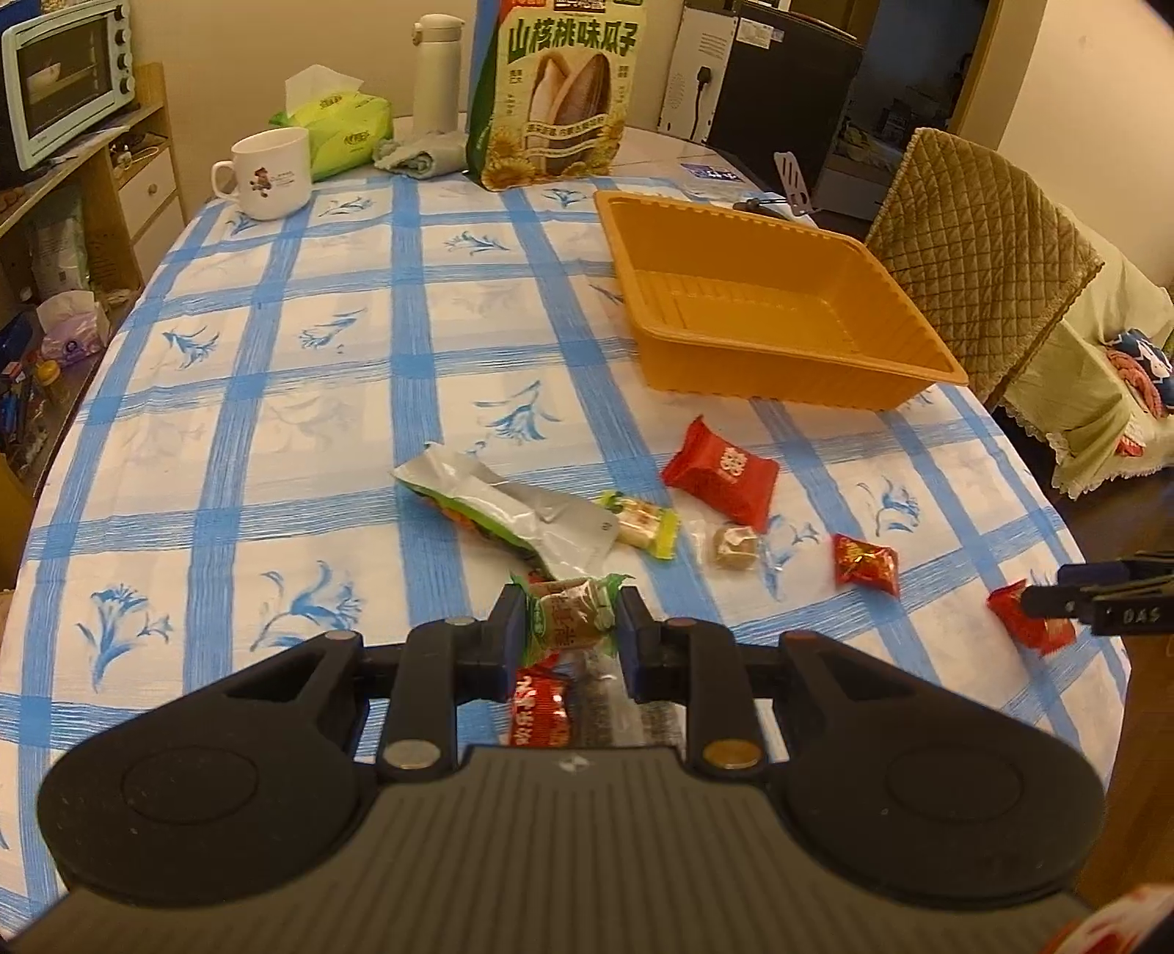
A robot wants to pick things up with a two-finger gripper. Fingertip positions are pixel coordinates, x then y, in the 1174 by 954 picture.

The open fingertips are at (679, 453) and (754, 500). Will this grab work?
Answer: No

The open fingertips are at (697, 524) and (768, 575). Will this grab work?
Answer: Yes

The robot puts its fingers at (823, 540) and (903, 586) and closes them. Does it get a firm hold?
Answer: Yes

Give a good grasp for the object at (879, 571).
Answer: [[802, 564], [919, 573]]

